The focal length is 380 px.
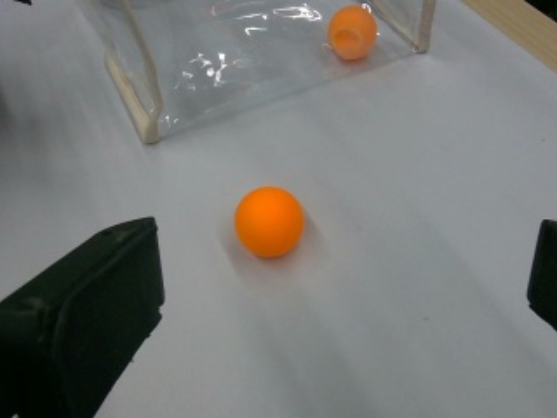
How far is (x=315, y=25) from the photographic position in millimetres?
345

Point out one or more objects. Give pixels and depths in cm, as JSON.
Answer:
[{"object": "bag", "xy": [232, 53], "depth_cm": 32.7}, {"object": "loose ball", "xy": [268, 220], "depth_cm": 20.2}]

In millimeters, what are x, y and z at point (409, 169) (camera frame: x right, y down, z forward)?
(92, -27, 257)

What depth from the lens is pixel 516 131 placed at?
0.271 meters

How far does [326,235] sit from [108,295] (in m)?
0.176

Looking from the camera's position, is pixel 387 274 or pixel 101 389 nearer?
pixel 101 389

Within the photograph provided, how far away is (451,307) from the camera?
20.6cm

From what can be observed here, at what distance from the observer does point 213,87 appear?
0.306 metres

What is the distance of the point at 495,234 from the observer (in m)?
0.228

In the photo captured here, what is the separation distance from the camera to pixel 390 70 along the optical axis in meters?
0.311

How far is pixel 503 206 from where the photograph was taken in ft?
0.782

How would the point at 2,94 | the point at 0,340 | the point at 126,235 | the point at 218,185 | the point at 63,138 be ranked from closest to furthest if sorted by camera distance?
the point at 0,340 < the point at 126,235 < the point at 218,185 < the point at 63,138 < the point at 2,94

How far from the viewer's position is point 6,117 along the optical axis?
29.5cm

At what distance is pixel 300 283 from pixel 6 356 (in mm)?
171

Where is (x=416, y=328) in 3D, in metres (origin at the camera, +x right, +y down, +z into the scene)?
(0.076, 0.066, 0.202)

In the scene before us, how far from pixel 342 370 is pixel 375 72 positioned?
23.4cm

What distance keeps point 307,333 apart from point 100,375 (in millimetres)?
151

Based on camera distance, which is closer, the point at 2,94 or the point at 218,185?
the point at 218,185
